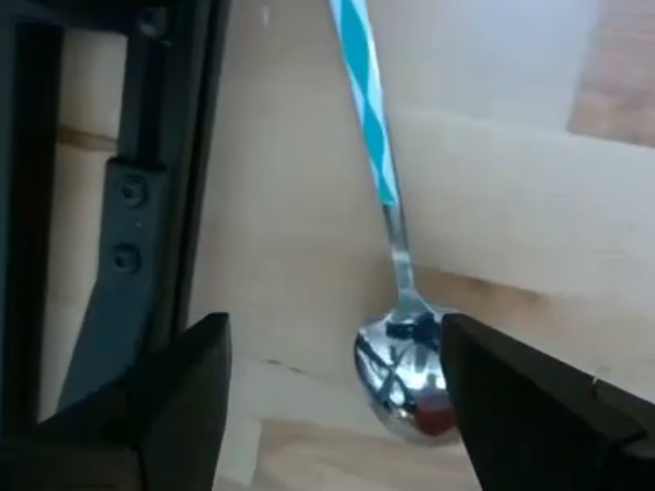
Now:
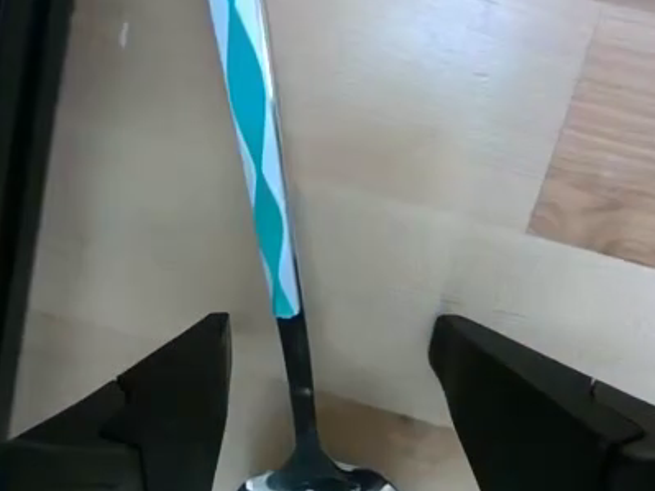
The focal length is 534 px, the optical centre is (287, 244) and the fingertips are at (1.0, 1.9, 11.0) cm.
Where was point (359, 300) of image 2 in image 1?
[442, 192]
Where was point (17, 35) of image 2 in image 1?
[202, 22]
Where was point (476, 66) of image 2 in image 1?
[520, 13]
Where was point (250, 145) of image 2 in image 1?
[359, 83]
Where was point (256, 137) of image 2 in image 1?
[363, 76]
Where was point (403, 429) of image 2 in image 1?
[476, 289]
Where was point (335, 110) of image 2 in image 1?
[419, 55]
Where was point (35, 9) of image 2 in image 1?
[211, 4]
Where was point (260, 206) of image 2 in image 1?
[367, 124]
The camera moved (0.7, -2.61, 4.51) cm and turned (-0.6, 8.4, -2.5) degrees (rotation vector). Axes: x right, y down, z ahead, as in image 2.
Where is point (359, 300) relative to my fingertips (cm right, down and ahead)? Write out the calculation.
Match in image 1: (442, 192)
Lens distortion: small
Corrected for the turn = (442, 192) rotated by (0.6, -8.4, 2.5) degrees = (362, 193)
Disparity in y = 193 - 300 = -107 px
Pixels from centre = 193 - 244 = -51 px
Depth = (focal length * move down - pixels from centre * move ahead) / disparity = (534 * (-2.61) - (-51) * 4.51) / (-107) = (-1393.74 - (-230.01)) / (-107) = -1163.73 / (-107) = 10.9 cm
Right of the camera = (x - centre x) * depth / focal length = (359 - 287) * 10.9 / 534 = 1.5 cm
Down from the camera = (y - centre y) * depth / focal length = (300 - 244) * 10.9 / 534 = 1.1 cm
Offset = (right, down, depth) - fingertips = (1.5, 1.1, 10.9) - (1.0, 1.9, 11.0) = (0.5, -0.8, -0.1) cm
Is that point where the fingertips would close? yes
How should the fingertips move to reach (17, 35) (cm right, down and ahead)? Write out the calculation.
Match in image 1: (202, 22)
Lens distortion: small
Corrected for the turn = (202, 22) rotated by (0.6, -8.4, 2.5) degrees = (129, 2)
Disparity in x = 129 - 17 = 112 px
Pixels from centre = 129 - 287 = -158 px
Depth = (focal length * move right - pixels from centre * move ahead) / disparity = (534 * 0.7 - (-158) * 4.51) / 112 = (373.8 - (-712.58)) / 112 = 1086.38 / 112 = 9.7 cm
Right of the camera = (x - centre x) * depth / focal length = (17 - 287) * 9.7 / 534 = -4.9 cm
Down from the camera = (y - centre y) * depth / focal length = (35 - 244) * 9.7 / 534 = -3.8 cm
Offset = (right, down, depth) - fingertips = (-4.9, -3.8, 9.7) - (1.0, 1.9, 11.0) = (-5.9, -5.7, -1.3) cm
Is that point where the fingertips would close? no
